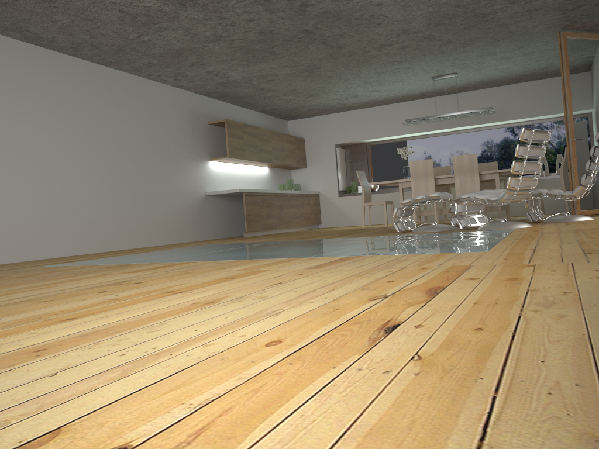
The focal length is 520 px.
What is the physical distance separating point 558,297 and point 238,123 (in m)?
8.04

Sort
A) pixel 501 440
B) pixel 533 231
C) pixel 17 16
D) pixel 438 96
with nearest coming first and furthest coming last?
pixel 501 440
pixel 533 231
pixel 17 16
pixel 438 96

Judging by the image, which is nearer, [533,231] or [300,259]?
[300,259]

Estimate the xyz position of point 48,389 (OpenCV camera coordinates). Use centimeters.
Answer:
(-43, 31, 88)

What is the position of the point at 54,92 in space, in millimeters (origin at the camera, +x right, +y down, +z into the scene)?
(-2896, -1380, 6120)

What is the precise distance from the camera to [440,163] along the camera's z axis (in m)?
10.6

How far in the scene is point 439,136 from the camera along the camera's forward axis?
34.9ft

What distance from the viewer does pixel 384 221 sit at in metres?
10.7

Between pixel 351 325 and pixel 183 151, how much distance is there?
7368 mm

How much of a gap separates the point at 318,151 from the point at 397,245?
758 centimetres

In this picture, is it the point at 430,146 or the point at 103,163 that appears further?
the point at 430,146

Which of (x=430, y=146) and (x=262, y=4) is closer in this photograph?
(x=262, y=4)

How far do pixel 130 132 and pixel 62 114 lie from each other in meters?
1.11

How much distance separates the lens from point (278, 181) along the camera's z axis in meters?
11.0

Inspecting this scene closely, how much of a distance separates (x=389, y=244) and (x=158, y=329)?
2.92 meters

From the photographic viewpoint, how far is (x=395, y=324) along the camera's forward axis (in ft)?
3.94

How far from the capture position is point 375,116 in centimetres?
1077

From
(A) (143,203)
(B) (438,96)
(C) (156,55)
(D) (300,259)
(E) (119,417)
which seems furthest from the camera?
(B) (438,96)

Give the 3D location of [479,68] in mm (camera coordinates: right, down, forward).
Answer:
(2908, -2262, 8357)

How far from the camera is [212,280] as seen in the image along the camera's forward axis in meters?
2.39

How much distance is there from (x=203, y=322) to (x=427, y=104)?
9.64 metres

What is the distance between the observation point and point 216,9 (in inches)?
209

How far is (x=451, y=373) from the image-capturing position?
0.81 m
